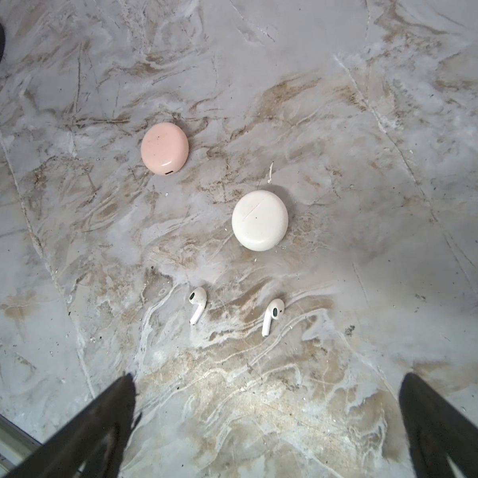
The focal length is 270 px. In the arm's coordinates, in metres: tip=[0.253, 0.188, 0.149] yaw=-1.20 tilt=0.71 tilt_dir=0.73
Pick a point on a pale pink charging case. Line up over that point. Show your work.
Pale pink charging case: at (165, 142)
Going straight down, the gripper lands at: (312, 332)
Error right in the picture ≈ -0.133 m
Error up in the picture ≈ 0.165 m
Picture right, in the arm's axes = (cos(yaw), sin(yaw)) = (cos(-1.20), sin(-1.20)) = (0.362, -0.932)
Picture up, in the arm's axes = (-sin(yaw), cos(yaw)) = (0.932, 0.362)
Move = error right · picture right + error up · picture up = -0.133 · (0.362, -0.932) + 0.165 · (0.932, 0.362) = (0.106, 0.184) m
Goal = tip + move = (0.253, 0.188) + (0.106, 0.184) = (0.359, 0.372) m
Length of the move = √(0.106² + 0.184²) = 0.212 m
Lined up already (within 0.02 m)? 0.212 ≥ 0.02, so no
